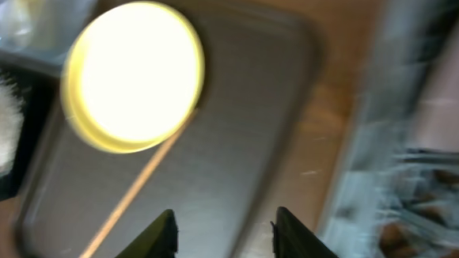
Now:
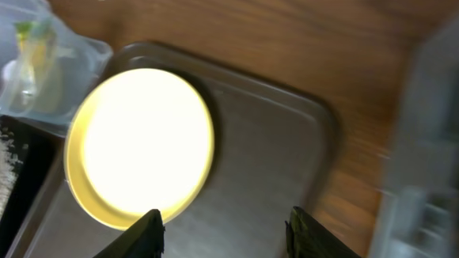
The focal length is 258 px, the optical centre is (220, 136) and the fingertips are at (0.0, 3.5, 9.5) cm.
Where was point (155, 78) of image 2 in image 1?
[146, 11]
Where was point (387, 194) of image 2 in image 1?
[361, 97]
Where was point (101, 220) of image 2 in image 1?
[103, 149]
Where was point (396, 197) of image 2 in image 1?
[370, 95]
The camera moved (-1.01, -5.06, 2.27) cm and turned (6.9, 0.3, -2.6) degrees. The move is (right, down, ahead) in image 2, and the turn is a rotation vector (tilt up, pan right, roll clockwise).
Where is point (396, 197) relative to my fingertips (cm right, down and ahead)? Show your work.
Match in image 1: (370, 95)
Lens distortion: small
Without the rotation = (370, 95) rotated by (-6.9, -0.3, 2.6) degrees = (368, 133)
Parallax in y = 133 - 197 = -64 px
Pixels from centre = 133 - 136 = -3 px
Depth = (focal length * move down - pixels from centre * move ahead) / parallax = (258 * (-5.06) - (-3) * 2.27) / (-64) = (-1305.48 - (-6.81)) / (-64) = -1298.67 / (-64) = 20.3 cm
Right of the camera: about 14.1 cm
Down from the camera: about 4.9 cm
Offset = (right, down, depth) - fingertips = (14.1, 4.9, 20.3) - (0.0, 3.5, 9.5) = (14.1, 1.4, 10.8) cm
Would the fingertips close on that exact spot? no
